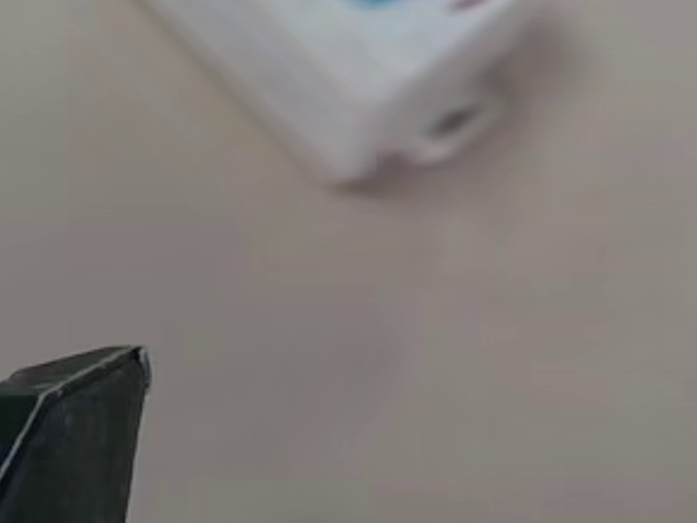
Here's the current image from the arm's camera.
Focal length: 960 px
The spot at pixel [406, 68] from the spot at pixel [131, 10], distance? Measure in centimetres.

5.9 centimetres

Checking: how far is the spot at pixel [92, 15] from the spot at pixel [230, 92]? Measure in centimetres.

3.2 centimetres

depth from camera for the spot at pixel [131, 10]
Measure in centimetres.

20.0 centimetres

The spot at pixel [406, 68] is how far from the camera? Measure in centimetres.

19.2 centimetres

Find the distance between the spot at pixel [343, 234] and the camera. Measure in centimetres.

19.5 centimetres

